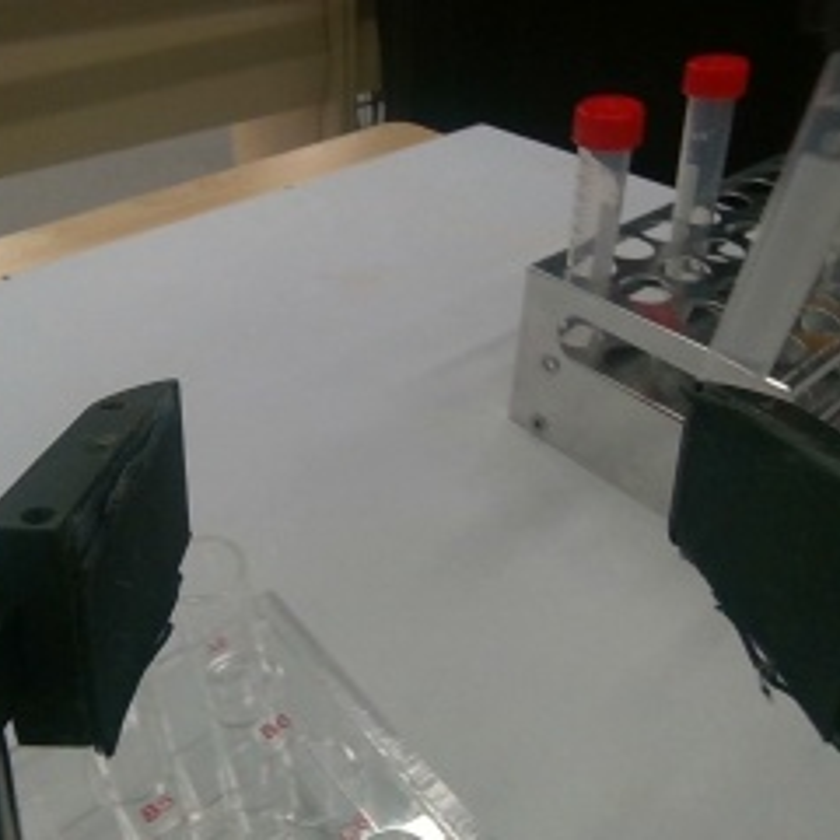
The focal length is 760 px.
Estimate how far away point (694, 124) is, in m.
0.29
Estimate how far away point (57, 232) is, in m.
0.53
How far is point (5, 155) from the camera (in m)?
1.49
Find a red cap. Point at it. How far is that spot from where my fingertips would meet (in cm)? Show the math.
Where the fingertips would meet: at (420, 433), depth ≈ 11.2 cm
Red cap: at (607, 113), depth ≈ 24.0 cm
Forward = object depth - fingertip depth = 24.0 - 11.2 = 12.8 cm
Right of the fingertips ≈ 7.1 cm
Down from the fingertips ≈ -9.9 cm
Total distance = √(forward² + right² + down²) = √(12.8² + 7.1² + (-9.9)²) = 17.7 cm
